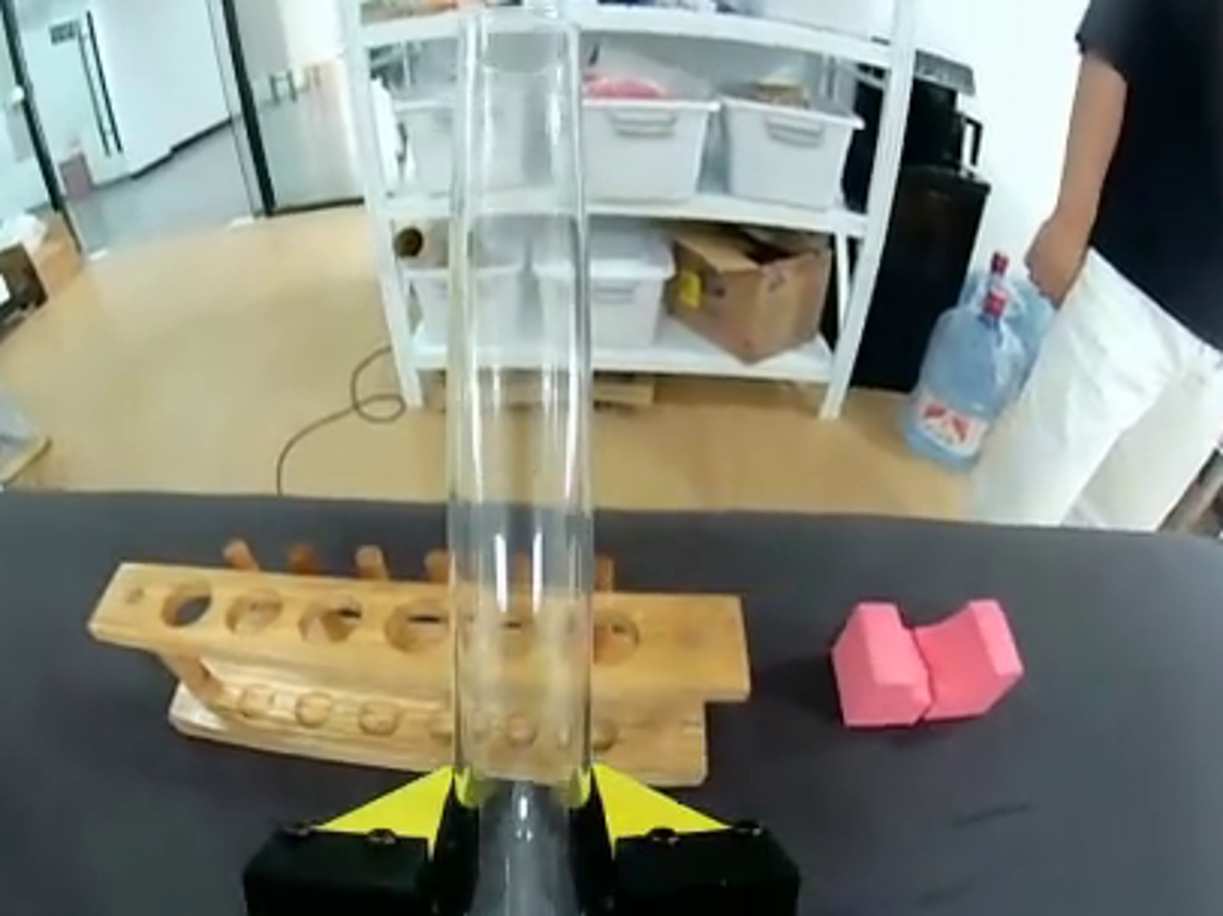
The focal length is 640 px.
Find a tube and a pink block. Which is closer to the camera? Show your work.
Tube: at (516, 360), depth: about 9.0 cm
Pink block: at (878, 667), depth: about 23.6 cm
Depths: 9.0 < 23.6
Closer to the camera: tube
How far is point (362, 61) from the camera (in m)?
0.993
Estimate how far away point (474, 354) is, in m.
0.091
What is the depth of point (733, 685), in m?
0.182
